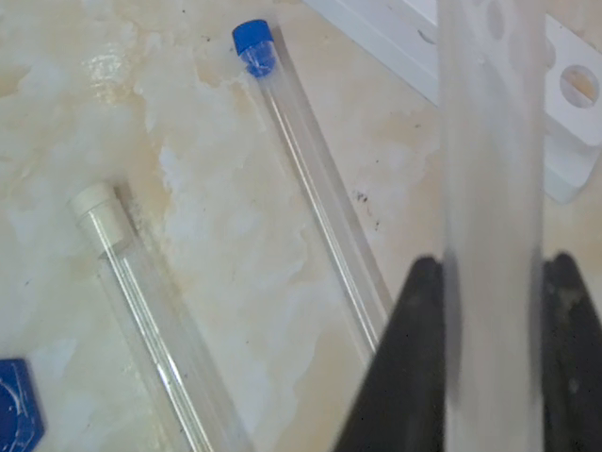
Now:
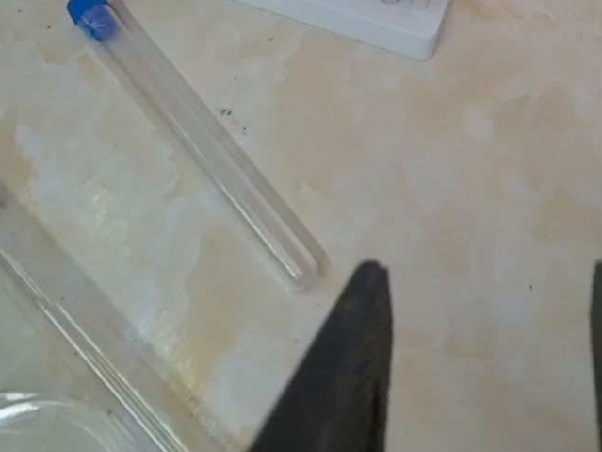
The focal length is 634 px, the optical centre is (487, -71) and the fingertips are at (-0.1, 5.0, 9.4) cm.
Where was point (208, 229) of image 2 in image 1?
[326, 328]
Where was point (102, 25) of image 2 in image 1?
[262, 64]
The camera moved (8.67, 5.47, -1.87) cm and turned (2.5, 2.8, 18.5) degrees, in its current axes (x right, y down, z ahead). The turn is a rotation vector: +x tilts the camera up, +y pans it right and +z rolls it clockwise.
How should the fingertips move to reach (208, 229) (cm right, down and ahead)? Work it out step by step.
Match in image 1: (326, 328)
Lens distortion: small
With the camera's turn undone = (326, 328) rotated by (-2.5, -2.8, -18.5) degrees = (433, 408)
Shift in x = 433 − 208 = 225 px
Pixels from centre = 433 − 487 = -54 px
Depth = (focal length × move right − pixels from centre × move ahead) ÷ shift = (634 × 8.67 − (-54) × (-1.87)) ÷ 225 = (5496.78 − 100.98) ÷ 225 = 5395.8 ÷ 225 = 24.0 cm
Right of the camera ≈ -10.6 cm
Down from the camera ≈ 10.6 cm
Offset = (right, down, depth) − fingertips = (-10.6, 10.6, 24.0) − (-0.1, 5.0, 9.4) = (-10.5, 5.6, 14.6) cm
If I closed now, would that point be between the fingertips? no
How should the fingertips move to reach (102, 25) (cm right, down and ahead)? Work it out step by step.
Match in image 1: (262, 64)
Lens distortion: small
With the camera's turn undone = (262, 64) rotated by (-2.5, -2.8, -18.5) degrees = (285, 167)
Shift in x = 285 − 102 = 183 px
Pixels from centre = 285 − 487 = -202 px
Depth = (focal length × move right − pixels from centre × move ahead) ÷ shift = (634 × 8.67 − (-202) × (-1.87)) ÷ 183 = (5496.78 − 377.74) ÷ 183 = 5119.04 ÷ 183 = 28.0 cm
Right of the camera ≈ -17.1 cm
Down from the camera ≈ 4.0 cm
Offset = (right, down, depth) − fingertips = (-17.1, 4.0, 28.0) − (-0.1, 5.0, 9.4) = (-17.0, -1.0, 18.6) cm
If I closed now, would that point be between the fingertips? no
